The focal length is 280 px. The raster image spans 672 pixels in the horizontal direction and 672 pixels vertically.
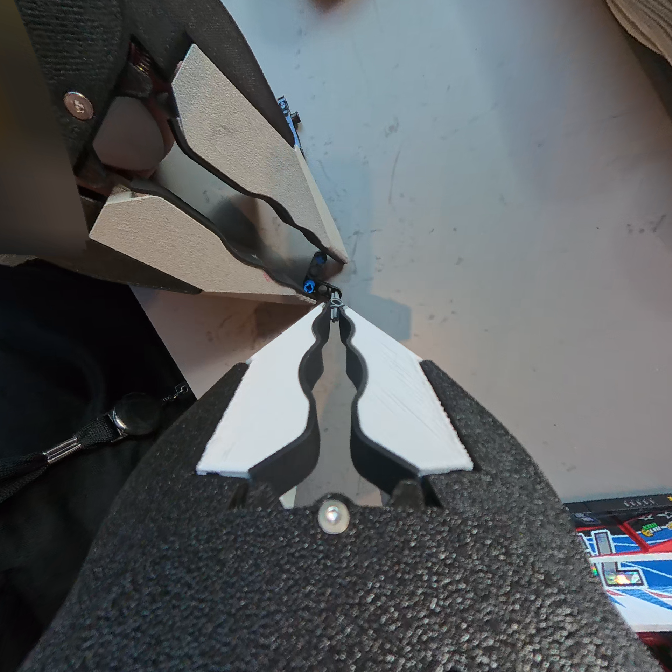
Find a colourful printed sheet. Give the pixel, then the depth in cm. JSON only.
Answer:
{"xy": [629, 571], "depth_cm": 14.6}

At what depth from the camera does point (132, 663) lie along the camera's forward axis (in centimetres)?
3.7

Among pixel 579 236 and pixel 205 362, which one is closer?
pixel 579 236

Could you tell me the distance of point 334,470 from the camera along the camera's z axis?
0.193 m

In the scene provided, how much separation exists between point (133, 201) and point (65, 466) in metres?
0.171

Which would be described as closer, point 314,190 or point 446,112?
point 314,190

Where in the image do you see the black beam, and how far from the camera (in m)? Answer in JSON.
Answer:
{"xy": [320, 281], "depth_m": 0.165}

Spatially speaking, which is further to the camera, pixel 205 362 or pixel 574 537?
pixel 205 362

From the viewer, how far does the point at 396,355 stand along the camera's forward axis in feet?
0.326

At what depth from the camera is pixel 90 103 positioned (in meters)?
0.077

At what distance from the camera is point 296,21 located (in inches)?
5.74

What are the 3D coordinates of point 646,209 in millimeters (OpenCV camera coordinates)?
(159, -65, 144)

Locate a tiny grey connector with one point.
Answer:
(336, 305)

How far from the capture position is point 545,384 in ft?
0.545

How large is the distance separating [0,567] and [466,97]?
13.08 inches

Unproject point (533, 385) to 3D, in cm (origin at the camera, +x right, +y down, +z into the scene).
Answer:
(11.7, 2.9, 16.7)

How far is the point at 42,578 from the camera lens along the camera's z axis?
15.1cm

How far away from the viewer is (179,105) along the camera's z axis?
0.290 ft

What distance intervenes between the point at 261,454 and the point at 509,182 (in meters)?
0.175

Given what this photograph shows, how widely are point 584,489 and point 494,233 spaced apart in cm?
16.7
